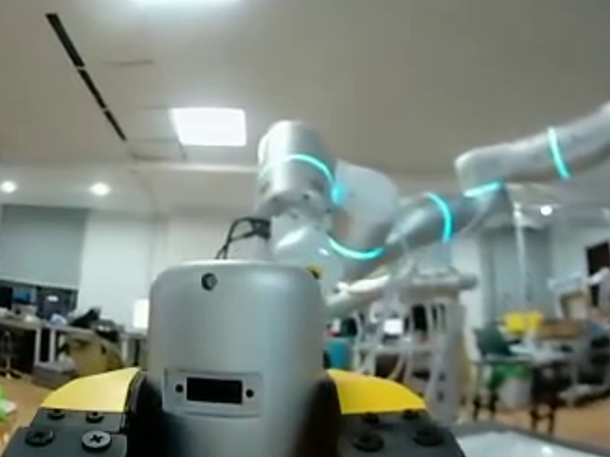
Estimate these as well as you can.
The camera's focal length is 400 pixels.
depth of the surface at (86, 79) relative to the probe seen at (234, 321), how much more
In meters, please. 2.35
What's the camera depth reading for the surface at (21, 245), in meters? 4.55
between the surface at (571, 275) and the surface at (411, 66) which is further from camera surface at (571, 275)
In the actual world, the surface at (21, 245) is how far from the probe seen at (234, 321), in meters? 5.97
the camera and the surface at (219, 321) less than 0.04 meters apart? No.
Measure the straight-line distance from the surface at (230, 40) to the surface at (86, 79). In meters, please. 1.17
What is the distance between the camera and the surface at (230, 40), in meters? 2.23
